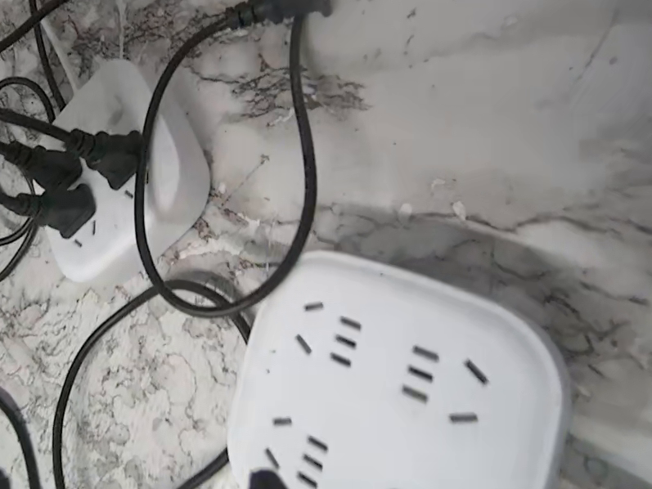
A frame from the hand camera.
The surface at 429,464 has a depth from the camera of 20.0 cm.
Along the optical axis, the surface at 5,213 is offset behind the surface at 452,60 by 10.4 cm.
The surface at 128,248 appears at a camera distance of 25.9 cm.
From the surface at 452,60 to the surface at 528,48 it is 2.4 cm.
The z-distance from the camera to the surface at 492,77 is 23.5 cm.
